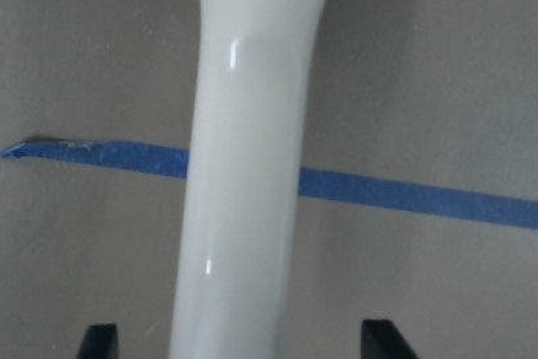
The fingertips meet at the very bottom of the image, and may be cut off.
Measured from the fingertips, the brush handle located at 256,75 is 7.5cm away.
